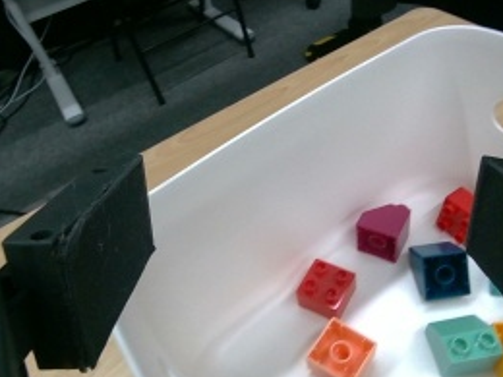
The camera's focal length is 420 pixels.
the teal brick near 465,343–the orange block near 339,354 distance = 7.4 cm.
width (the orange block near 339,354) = 3.2 cm.
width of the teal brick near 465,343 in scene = 3.9 cm.
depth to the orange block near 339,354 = 26.1 cm.
